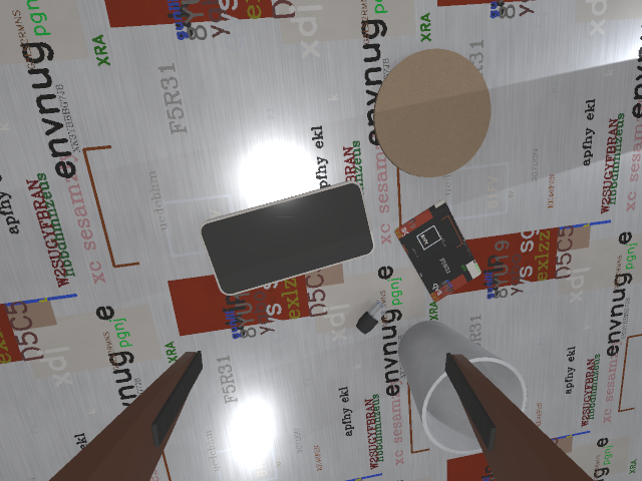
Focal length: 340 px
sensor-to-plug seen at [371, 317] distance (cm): 31.3
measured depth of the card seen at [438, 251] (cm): 31.9
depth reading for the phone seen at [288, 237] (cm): 29.1
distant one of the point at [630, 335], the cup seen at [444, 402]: point at [630, 335]
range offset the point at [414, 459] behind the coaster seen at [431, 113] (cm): 8.5
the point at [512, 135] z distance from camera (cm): 30.4
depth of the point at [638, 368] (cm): 38.4
